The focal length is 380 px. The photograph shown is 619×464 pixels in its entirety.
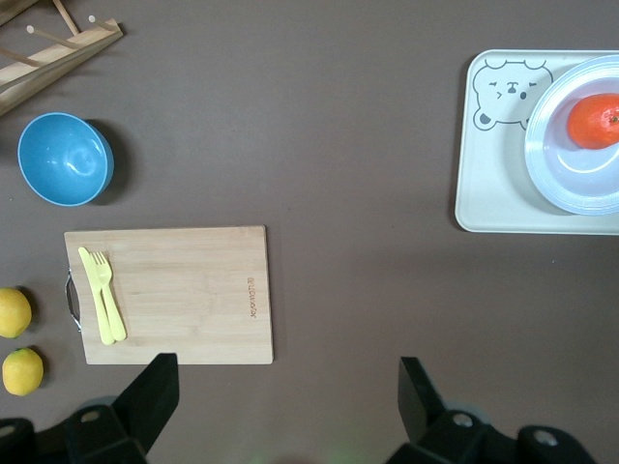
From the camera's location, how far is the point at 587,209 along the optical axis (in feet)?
1.88

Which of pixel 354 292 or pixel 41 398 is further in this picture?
pixel 41 398

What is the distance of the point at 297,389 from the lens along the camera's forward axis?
65.8cm

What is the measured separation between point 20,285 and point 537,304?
0.87 metres

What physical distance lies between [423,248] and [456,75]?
0.868ft

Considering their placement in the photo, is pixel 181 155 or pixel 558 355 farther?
pixel 558 355

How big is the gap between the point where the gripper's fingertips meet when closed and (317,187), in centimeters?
44.6

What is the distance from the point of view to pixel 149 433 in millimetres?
126

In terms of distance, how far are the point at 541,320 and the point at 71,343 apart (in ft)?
2.65

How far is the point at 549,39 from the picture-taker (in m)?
0.53

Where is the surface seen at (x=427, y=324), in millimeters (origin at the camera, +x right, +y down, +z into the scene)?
(191, 147, 625)

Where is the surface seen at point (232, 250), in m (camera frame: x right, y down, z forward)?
(-0.128, 0.023, 0.599)

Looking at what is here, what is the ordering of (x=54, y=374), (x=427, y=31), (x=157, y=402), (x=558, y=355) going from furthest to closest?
1. (x=54, y=374)
2. (x=558, y=355)
3. (x=427, y=31)
4. (x=157, y=402)

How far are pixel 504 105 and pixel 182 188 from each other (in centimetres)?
50.8

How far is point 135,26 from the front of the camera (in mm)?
552

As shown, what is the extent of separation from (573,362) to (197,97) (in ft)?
2.45

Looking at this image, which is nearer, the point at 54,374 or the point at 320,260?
the point at 320,260

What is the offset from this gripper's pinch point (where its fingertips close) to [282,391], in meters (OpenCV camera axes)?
(-0.042, 0.211, 0.495)

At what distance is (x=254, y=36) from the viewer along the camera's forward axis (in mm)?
547

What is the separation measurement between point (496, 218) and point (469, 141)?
0.420ft

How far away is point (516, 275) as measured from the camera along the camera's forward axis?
1.973 ft

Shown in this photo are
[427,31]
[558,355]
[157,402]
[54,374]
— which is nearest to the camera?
[157,402]

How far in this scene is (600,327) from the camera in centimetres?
61.2

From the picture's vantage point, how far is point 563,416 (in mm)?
646

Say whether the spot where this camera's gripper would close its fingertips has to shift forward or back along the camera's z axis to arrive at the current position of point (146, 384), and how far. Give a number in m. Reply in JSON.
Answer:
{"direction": "back", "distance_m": 0.038}

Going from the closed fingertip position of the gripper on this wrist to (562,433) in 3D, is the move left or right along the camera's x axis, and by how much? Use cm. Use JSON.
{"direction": "right", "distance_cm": 7.5}

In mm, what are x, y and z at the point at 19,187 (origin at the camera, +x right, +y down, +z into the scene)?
(-478, -80, 607)
